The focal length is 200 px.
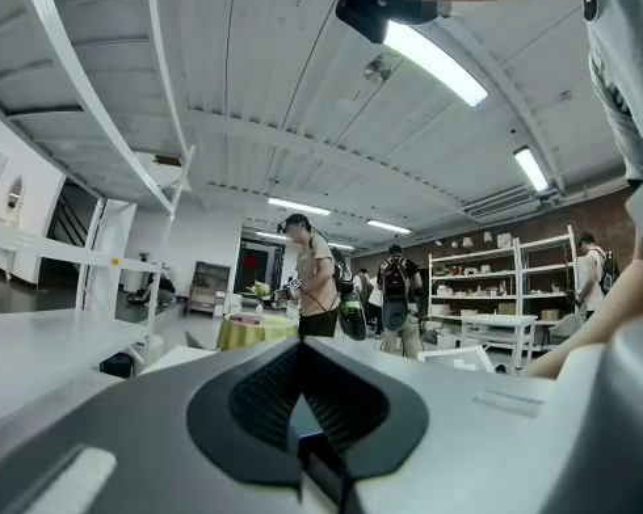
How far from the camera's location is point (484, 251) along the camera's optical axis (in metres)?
3.35

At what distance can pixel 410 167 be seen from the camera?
271.4 centimetres

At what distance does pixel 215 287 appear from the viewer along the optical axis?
4261 mm

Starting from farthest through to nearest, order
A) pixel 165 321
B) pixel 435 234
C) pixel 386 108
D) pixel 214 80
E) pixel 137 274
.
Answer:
1. pixel 435 234
2. pixel 137 274
3. pixel 165 321
4. pixel 386 108
5. pixel 214 80

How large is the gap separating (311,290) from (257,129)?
196.7cm

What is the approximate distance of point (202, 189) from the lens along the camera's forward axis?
3.32m

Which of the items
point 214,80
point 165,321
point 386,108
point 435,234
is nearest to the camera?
point 214,80

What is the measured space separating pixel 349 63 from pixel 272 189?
8.827 ft

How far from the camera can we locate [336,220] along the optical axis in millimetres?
4541

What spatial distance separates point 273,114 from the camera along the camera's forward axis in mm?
1876

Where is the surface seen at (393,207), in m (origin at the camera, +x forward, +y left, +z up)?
(4.064, -1.535, 1.032)

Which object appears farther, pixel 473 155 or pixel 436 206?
pixel 436 206

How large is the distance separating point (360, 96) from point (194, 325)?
4.19 metres

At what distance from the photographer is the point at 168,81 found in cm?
55.6

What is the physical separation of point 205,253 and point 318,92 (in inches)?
159.49

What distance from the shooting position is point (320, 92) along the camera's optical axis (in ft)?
5.22

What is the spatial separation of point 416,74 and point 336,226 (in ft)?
11.93

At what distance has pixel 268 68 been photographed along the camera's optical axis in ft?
4.29

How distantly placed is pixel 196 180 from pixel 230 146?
1116mm

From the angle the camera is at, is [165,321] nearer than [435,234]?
Yes

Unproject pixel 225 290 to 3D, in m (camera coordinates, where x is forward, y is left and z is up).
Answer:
(4.301, 2.248, -0.815)

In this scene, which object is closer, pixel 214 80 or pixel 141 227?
pixel 214 80

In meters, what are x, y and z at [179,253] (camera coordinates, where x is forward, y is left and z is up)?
(3.900, 3.276, 0.037)
